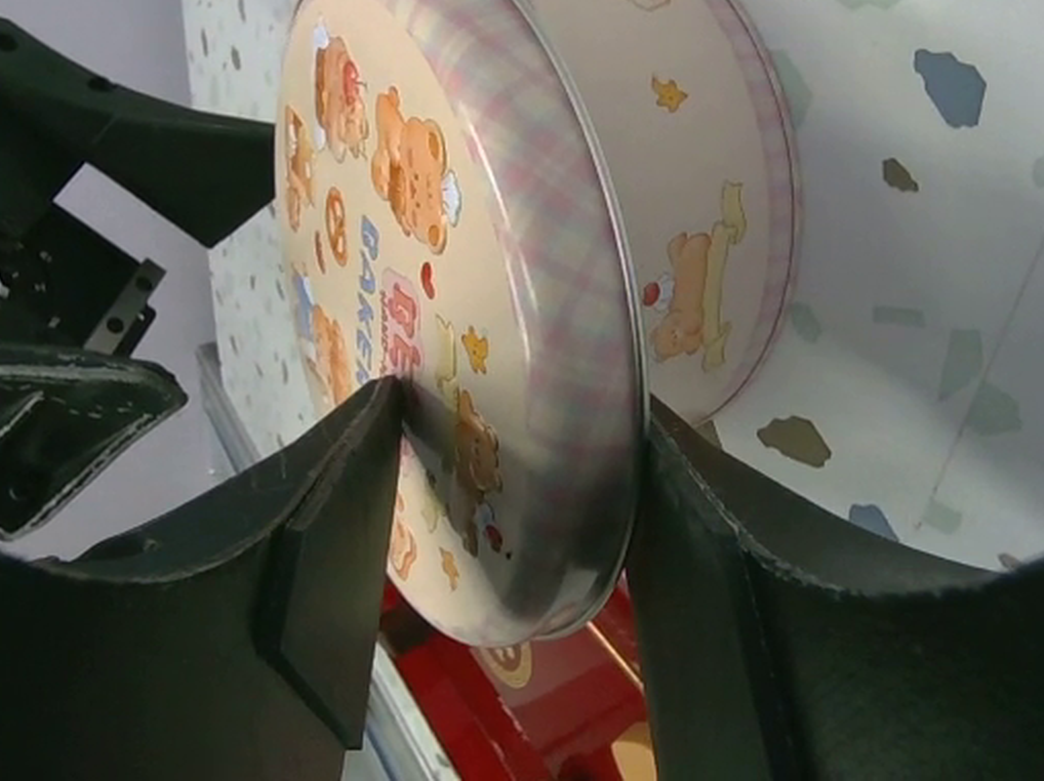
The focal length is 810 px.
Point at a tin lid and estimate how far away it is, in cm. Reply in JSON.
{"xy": [456, 259], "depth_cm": 11.8}
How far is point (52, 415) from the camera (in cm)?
20.0
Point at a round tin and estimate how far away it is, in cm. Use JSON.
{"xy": [538, 191], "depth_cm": 10.7}
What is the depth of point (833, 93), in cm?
15.4
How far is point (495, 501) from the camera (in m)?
0.123
